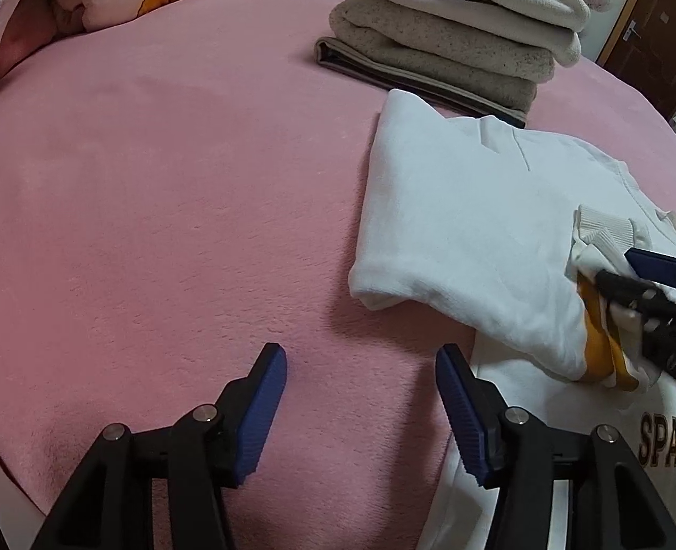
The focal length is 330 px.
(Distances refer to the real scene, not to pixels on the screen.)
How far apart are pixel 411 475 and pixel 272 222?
129 millimetres

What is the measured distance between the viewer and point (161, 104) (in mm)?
207

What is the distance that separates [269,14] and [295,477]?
0.55 metres

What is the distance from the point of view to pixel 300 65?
0.26 metres

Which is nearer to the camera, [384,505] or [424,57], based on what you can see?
[384,505]

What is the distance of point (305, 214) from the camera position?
16.3 cm

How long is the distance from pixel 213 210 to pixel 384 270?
96mm

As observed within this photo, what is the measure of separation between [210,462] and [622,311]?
0.17 metres

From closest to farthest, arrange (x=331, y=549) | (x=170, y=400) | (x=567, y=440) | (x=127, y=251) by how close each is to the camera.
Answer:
1. (x=567, y=440)
2. (x=331, y=549)
3. (x=170, y=400)
4. (x=127, y=251)

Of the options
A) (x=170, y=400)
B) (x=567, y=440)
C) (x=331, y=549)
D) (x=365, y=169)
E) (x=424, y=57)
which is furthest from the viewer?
(x=424, y=57)

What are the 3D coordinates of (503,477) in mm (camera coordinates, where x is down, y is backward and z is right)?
(49, -60, 39)

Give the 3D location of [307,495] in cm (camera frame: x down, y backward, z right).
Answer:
(8.1, -10.0, -1.2)

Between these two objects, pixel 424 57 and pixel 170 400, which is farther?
pixel 424 57

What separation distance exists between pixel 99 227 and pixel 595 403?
0.28 m

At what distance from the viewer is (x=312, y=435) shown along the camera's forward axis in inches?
4.39

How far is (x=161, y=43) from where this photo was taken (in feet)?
0.94

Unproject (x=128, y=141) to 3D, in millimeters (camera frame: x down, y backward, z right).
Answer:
(-90, -180, -146)

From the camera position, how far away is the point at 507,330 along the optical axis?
11.7 centimetres

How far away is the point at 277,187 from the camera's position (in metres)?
0.17

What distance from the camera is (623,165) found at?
0.800ft

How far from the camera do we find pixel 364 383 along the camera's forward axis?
0.12m

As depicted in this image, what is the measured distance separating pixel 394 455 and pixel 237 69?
31.2 cm

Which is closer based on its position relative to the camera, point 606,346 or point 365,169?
point 606,346
